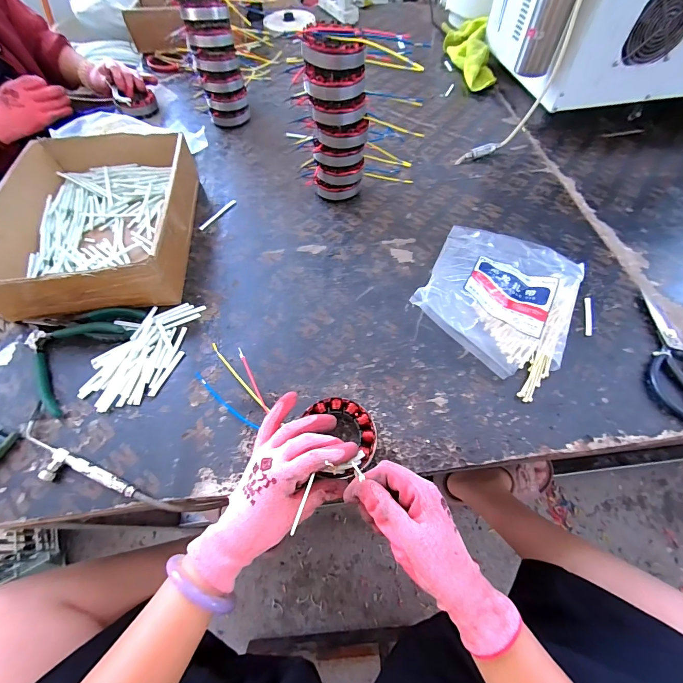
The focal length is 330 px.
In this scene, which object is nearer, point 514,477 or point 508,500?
point 508,500

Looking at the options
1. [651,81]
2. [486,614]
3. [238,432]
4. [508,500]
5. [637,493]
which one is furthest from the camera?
[637,493]

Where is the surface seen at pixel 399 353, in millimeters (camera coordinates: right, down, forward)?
(77, 16, 440)

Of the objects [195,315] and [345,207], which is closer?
[195,315]

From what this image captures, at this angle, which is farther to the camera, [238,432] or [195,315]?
[195,315]

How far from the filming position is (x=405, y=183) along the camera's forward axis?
2.024 feet

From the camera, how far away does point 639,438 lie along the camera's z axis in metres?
0.376

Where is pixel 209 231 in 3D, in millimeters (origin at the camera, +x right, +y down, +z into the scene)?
(-225, -187, 564)

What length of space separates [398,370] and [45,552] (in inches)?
33.43

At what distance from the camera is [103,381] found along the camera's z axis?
414mm

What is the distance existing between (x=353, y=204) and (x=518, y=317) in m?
0.346

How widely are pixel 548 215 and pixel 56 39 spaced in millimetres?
1122

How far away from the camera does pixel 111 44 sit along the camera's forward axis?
3.511ft

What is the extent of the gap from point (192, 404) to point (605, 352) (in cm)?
53.3

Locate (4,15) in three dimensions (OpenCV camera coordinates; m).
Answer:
(-0.720, -0.698, 0.708)

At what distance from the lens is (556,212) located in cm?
57.6

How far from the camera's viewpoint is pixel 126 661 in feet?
0.792

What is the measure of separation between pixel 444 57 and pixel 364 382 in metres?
0.986

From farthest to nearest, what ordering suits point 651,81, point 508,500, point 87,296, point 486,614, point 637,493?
point 637,493, point 651,81, point 508,500, point 87,296, point 486,614

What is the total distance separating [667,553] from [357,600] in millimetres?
724

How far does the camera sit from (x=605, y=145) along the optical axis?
677 mm

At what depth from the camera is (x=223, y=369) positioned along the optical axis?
426 mm

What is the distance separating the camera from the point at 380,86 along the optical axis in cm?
83.5
